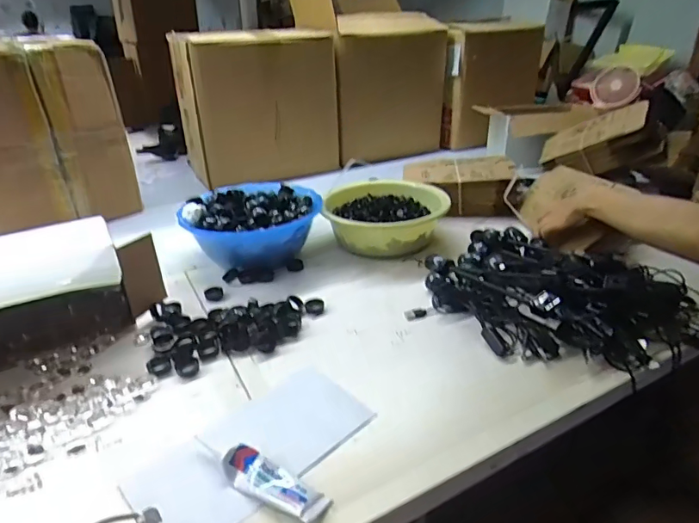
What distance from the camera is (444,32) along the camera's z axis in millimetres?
1279

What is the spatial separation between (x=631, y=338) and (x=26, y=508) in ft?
2.216

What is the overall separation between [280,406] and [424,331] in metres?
0.214

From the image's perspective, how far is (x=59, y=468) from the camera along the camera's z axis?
0.472 meters

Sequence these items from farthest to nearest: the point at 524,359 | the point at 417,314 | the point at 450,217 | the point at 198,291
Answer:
the point at 450,217 → the point at 198,291 → the point at 417,314 → the point at 524,359

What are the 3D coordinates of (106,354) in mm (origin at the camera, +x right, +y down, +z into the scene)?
(-317, 122, 624)

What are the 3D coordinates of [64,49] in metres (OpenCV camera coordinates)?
(-0.523, -0.389, 0.876)

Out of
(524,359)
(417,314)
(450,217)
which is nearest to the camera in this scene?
(524,359)

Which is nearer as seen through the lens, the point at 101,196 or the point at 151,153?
the point at 101,196

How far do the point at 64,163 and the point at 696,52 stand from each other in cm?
185.6

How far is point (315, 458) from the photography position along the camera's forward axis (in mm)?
462

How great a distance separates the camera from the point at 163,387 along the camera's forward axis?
1.844 feet

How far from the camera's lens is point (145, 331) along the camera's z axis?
66.0 centimetres

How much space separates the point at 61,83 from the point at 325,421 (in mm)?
809

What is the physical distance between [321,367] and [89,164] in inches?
27.38

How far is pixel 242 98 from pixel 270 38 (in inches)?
5.79

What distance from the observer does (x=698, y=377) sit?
0.606m

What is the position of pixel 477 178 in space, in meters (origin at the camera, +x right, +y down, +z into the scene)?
(0.260, -0.169, 0.973)

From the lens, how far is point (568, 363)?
58.0cm

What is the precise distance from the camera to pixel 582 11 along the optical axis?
176.1 cm

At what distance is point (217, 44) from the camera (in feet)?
3.379

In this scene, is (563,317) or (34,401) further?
(563,317)

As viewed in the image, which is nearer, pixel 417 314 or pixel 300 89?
pixel 417 314
